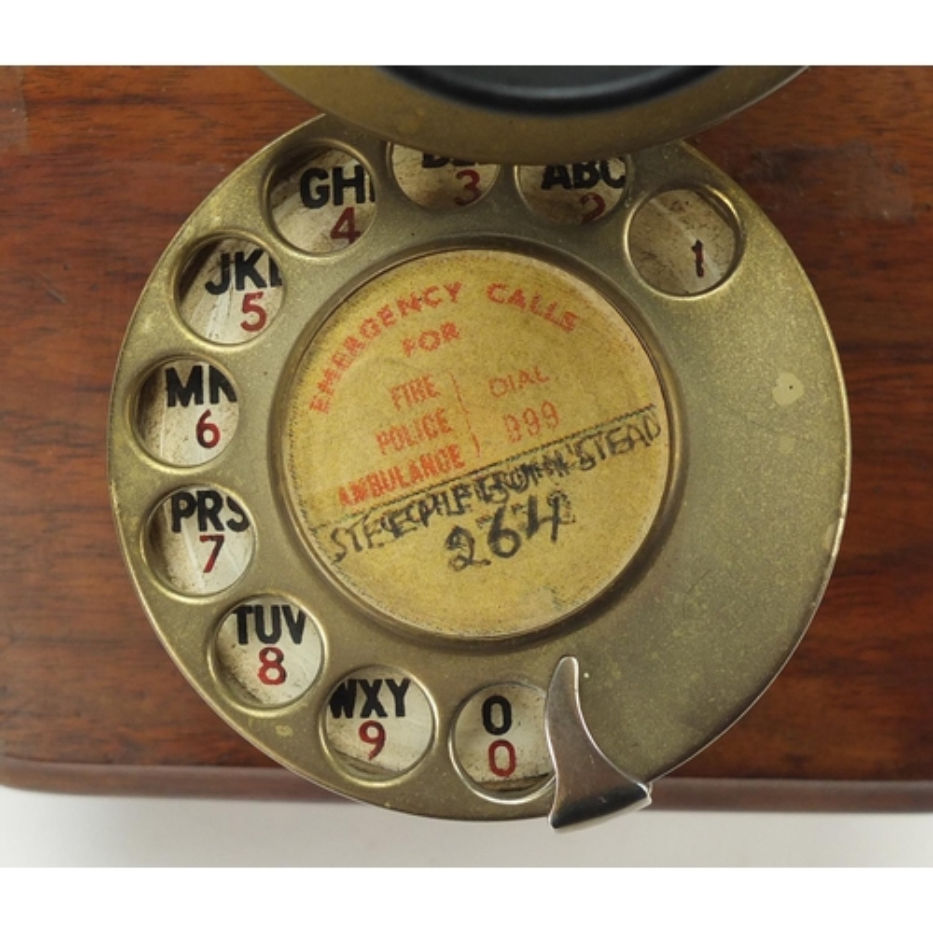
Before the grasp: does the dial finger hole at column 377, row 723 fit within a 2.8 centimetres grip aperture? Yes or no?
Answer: Yes.
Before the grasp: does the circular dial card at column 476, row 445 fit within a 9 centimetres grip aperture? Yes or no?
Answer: Yes.
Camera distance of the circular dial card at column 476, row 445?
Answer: 18.4 centimetres.
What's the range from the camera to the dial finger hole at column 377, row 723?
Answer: 19.2 centimetres.
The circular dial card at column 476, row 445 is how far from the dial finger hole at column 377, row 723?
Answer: 3.3 centimetres.
